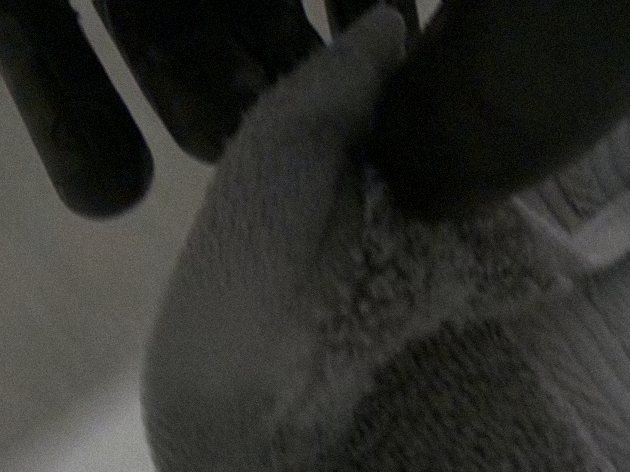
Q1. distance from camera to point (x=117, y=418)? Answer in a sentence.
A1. The depth at point (x=117, y=418) is 0.583m.

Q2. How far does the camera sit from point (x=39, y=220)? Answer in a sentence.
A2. The depth at point (x=39, y=220) is 0.544m.

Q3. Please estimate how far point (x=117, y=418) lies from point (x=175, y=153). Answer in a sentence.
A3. As the crow flies, point (x=117, y=418) to point (x=175, y=153) is 0.222m.

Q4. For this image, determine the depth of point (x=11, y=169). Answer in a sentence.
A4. Point (x=11, y=169) lies at roughly 0.530m from the camera.

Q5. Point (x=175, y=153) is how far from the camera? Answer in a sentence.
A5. The distance from the camera to point (x=175, y=153) comes out to 0.595m.

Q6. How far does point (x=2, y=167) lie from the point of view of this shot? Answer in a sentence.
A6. From the viewpoint of this photo, point (x=2, y=167) is 0.526m away.

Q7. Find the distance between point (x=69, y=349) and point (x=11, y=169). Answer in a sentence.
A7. As the crow flies, point (x=69, y=349) to point (x=11, y=169) is 0.148m.

